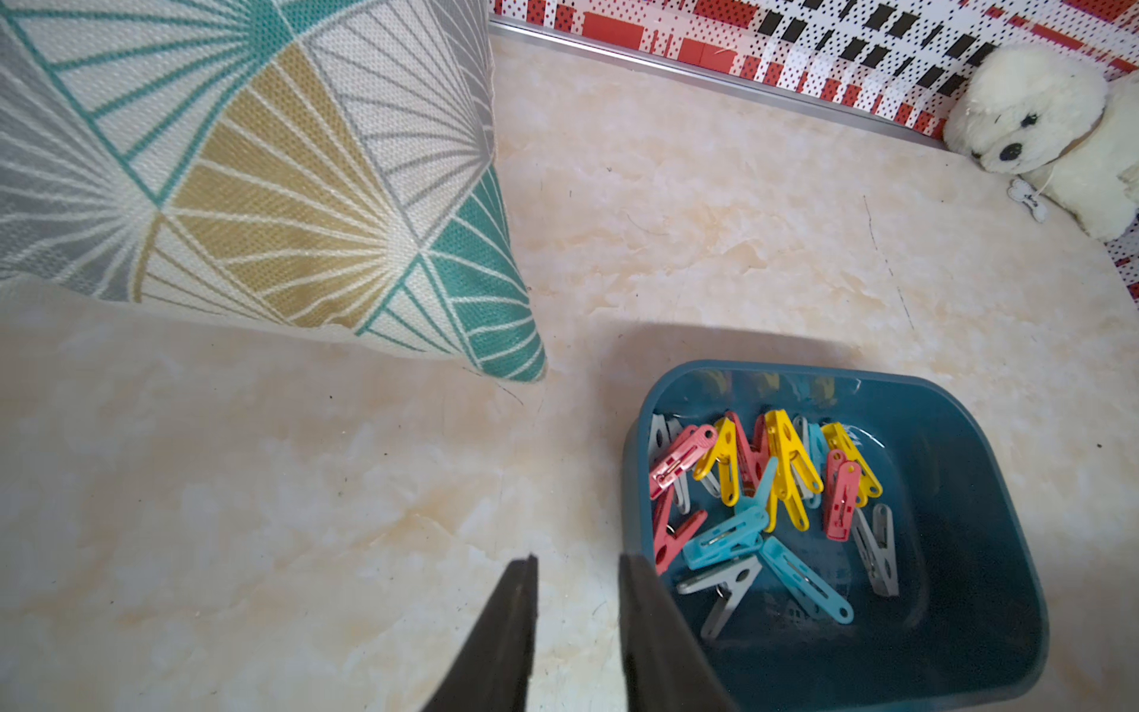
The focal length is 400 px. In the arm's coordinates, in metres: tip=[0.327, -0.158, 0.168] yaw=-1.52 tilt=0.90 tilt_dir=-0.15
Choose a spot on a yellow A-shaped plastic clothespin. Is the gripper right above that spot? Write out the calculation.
Yellow A-shaped plastic clothespin: at (785, 441)
Spot straight below the gripper: (513, 552)
Error right in the picture ≈ 0.176 m
Error up in the picture ≈ 0.063 m
Picture right, in the arm's axes = (cos(yaw), sin(yaw)) = (cos(-1.52), sin(-1.52)) = (0.051, -0.999)
Picture up, in the arm's axes = (-sin(yaw), cos(yaw)) = (0.999, 0.051)
Move = error right × picture right + error up × picture up = 0.176 × (0.051, -0.999) + 0.063 × (0.999, 0.051) = (0.072, -0.173) m
Goal = tip + move = (0.327, -0.158) + (0.072, -0.173) = (0.399, -0.331) m
Length of the move = √(0.072² + (-0.173)²) = 0.187 m
Lined up (within 0.02 m)? 0.187 ≥ 0.02, so no
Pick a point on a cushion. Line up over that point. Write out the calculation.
Cushion: at (247, 154)
Spot straight below the gripper: (513, 552)
Error right in the picture ≈ -0.108 m
Error up in the picture ≈ 0.119 m
Picture right, in the arm's axes = (cos(yaw), sin(yaw)) = (cos(-1.52), sin(-1.52)) = (0.051, -0.999)
Picture up, in the arm's axes = (-sin(yaw), cos(yaw)) = (0.999, 0.051)
Move = error right × picture right + error up × picture up = -0.108 × (0.051, -0.999) + 0.119 × (0.999, 0.051) = (0.113, 0.114) m
Goal = tip + move = (0.327, -0.158) + (0.113, 0.114) = (0.440, -0.044) m
Length of the move = √(0.113² + 0.114²) = 0.161 m
Lined up before moving (within 0.02 m)? 0.161 ≥ 0.02, so no
